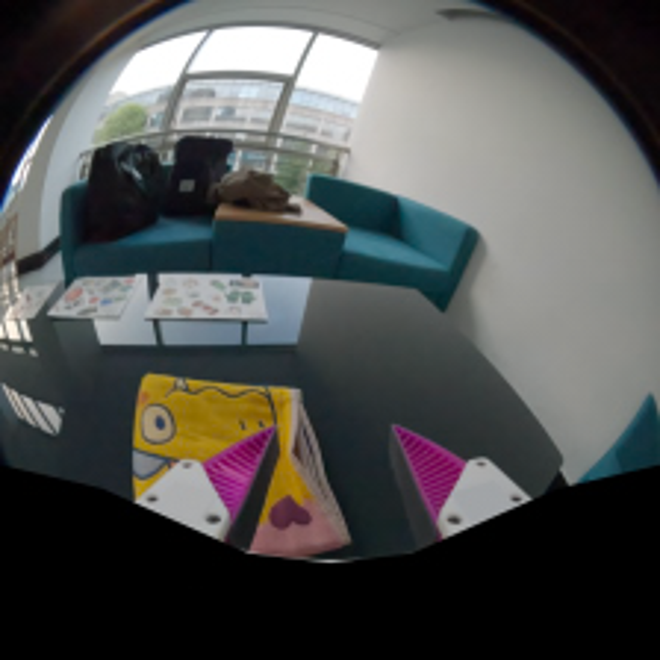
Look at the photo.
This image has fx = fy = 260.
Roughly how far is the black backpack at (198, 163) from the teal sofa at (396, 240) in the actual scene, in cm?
114.1cm.
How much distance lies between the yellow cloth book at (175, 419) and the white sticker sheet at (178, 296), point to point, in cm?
27.9cm.
